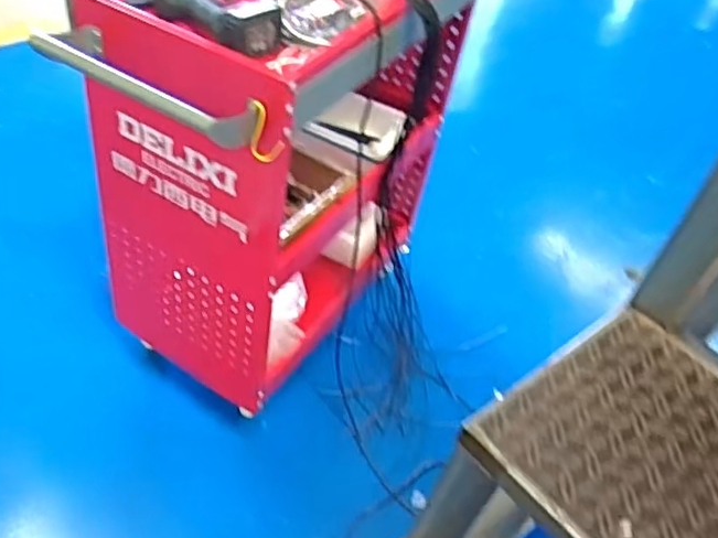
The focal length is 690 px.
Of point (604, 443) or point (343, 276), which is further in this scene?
point (343, 276)

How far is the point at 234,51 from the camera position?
0.96 m

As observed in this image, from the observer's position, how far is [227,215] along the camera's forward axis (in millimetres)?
1126

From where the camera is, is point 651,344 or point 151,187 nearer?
point 651,344

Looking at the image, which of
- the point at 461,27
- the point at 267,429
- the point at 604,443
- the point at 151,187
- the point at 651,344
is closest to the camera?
the point at 604,443

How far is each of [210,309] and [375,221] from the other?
421mm

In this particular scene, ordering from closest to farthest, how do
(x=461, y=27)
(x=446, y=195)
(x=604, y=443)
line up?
(x=604, y=443), (x=461, y=27), (x=446, y=195)

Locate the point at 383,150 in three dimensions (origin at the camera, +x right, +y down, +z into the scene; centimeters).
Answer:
(4.6, -25.4, 147.8)

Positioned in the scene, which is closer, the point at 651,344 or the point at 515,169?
the point at 651,344

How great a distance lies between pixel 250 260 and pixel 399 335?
0.62m

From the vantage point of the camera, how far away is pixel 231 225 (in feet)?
3.71

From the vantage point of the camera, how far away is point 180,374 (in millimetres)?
1614

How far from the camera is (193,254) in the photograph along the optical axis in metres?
1.24

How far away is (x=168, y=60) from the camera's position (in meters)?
1.01

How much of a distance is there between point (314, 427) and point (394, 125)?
704 millimetres

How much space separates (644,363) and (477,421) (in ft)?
0.74

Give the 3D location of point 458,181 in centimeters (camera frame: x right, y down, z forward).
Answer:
(32.2, -29.7, 236.2)

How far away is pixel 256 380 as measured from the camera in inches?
54.13

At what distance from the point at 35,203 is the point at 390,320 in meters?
1.50

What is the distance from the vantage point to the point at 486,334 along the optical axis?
189.3 cm

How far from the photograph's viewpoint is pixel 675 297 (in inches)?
33.35

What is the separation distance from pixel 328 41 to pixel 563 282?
49.47 inches

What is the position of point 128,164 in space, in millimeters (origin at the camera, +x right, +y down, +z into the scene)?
(-414, -187, 1185)
